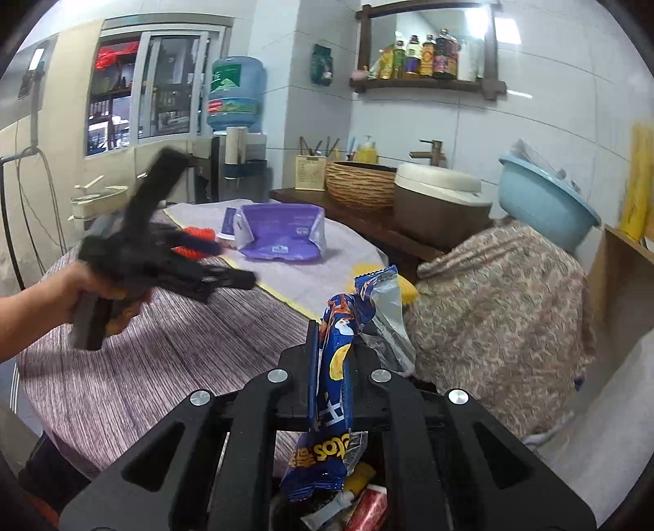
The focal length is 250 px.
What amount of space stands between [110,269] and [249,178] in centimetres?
104.7

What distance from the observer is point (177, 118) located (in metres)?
1.050

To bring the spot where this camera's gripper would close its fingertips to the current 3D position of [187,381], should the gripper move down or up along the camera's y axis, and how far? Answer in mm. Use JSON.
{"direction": "down", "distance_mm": 82}

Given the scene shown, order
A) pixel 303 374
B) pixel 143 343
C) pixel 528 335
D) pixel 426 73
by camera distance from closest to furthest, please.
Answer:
pixel 303 374
pixel 143 343
pixel 528 335
pixel 426 73

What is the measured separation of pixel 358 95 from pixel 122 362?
54.89 inches

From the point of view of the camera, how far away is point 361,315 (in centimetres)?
13.4

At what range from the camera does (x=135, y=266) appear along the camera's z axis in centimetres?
13.9

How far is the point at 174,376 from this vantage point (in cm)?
20.5

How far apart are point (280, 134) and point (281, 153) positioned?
0.302 ft

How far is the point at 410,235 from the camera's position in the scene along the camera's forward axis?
611 mm

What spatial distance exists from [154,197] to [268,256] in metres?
0.286

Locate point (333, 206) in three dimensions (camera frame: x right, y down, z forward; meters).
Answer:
(0.022, -0.192, 0.830)

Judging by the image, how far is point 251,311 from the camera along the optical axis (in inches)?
12.46

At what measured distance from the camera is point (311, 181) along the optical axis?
107.0 centimetres

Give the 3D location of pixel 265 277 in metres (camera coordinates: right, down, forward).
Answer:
(-0.097, 0.022, 0.390)

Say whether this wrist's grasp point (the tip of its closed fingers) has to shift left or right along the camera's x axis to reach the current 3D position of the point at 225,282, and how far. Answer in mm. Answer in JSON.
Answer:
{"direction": "left", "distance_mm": 79}

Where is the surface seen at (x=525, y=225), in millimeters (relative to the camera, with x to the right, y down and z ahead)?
(441, -86, 426)

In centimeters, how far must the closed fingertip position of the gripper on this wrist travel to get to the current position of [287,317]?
19.4

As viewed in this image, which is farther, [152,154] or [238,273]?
[152,154]

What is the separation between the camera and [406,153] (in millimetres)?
1022

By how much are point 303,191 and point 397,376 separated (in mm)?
1034

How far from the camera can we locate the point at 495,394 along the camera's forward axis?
0.475 m

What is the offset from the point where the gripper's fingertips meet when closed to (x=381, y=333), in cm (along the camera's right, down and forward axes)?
(2.9, 0.2, 0.4)

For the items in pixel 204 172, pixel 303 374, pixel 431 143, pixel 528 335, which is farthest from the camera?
pixel 204 172

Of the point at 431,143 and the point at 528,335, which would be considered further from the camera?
the point at 431,143

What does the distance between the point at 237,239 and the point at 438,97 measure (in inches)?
39.08

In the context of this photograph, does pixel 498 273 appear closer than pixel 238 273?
No
